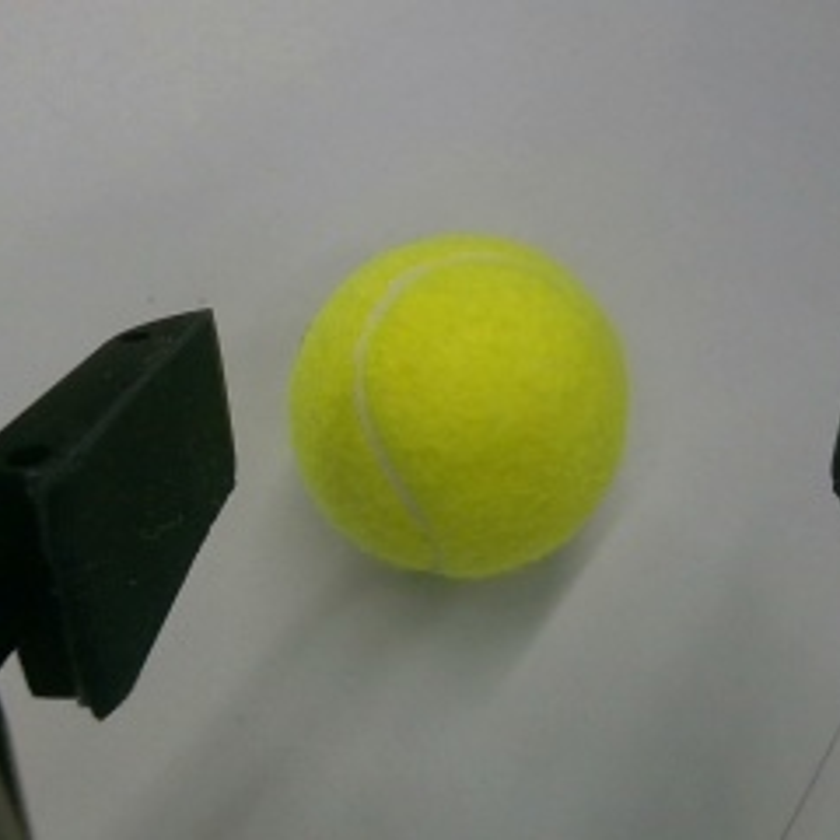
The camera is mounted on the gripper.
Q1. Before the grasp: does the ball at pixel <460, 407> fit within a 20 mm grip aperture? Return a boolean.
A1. false

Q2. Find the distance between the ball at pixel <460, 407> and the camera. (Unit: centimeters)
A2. 12.1 cm

